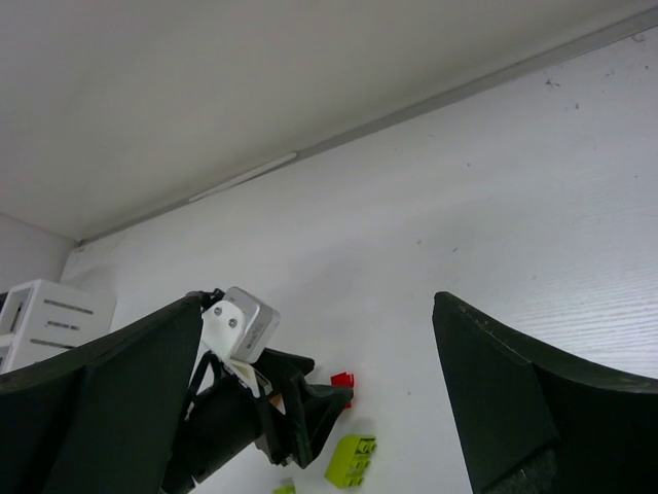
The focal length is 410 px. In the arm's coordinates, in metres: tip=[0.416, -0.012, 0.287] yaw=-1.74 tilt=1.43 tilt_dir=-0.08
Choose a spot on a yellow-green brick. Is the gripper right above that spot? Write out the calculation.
Yellow-green brick: pixel (353, 453)
Going straight down, the gripper lands at: (492, 403)
Offset right in the picture ≈ -0.120 m
Offset up in the picture ≈ -0.034 m
Picture right, in the arm's axes = (cos(yaw), sin(yaw)) = (cos(-1.74), sin(-1.74)) = (-0.168, -0.986)
Picture up, in the arm's axes = (-sin(yaw), cos(yaw)) = (0.986, -0.168)
Move = offset right * picture right + offset up * picture up = -0.120 * (-0.168, -0.986) + (-0.034) * (0.986, -0.168) = (-0.013, 0.124) m
Target = tip + move = (0.416, -0.012) + (-0.013, 0.124) = (0.403, 0.112) m
Distance to move = sqrt((-0.013)^2 + 0.124^2) = 0.125 m
Lined up (within 0.02 m)? 0.125 >= 0.02, so no
